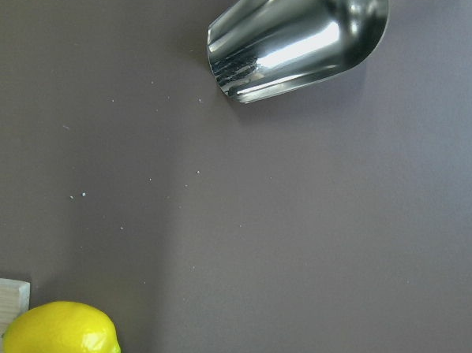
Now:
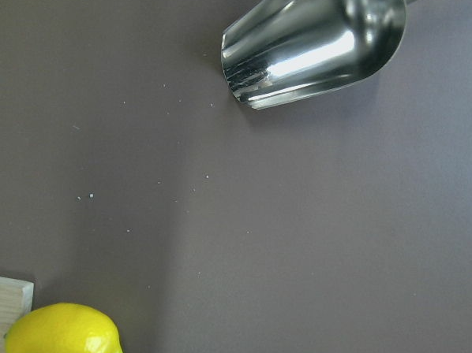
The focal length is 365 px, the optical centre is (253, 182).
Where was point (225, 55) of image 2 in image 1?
[211, 49]
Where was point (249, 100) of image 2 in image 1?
[238, 94]
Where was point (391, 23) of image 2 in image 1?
[375, 13]
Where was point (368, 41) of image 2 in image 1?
[353, 31]
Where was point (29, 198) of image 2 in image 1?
[22, 199]
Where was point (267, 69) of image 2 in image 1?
[255, 62]
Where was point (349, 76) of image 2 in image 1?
[335, 66]
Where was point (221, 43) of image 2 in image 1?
[207, 38]
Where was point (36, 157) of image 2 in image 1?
[27, 158]
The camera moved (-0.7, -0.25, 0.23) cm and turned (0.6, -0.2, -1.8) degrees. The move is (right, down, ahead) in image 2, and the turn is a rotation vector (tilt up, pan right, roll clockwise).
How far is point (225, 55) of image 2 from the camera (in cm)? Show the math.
Match in image 1: (211, 49)
Lens distortion: small
Without the rotation = (211, 49) rotated by (-0.6, 0.2, 1.8) degrees = (217, 52)
Shift in x = 217 - 225 = -8 px, too small to triangulate
Depth by eye ≈ 30.7 cm
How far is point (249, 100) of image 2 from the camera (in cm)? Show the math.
Match in image 1: (238, 94)
Lens distortion: small
Without the rotation = (238, 94) rotated by (-0.6, 0.2, 1.8) degrees = (242, 98)
Shift in x = 242 - 249 = -7 px, too small to triangulate
Depth by eye ≈ 31.2 cm
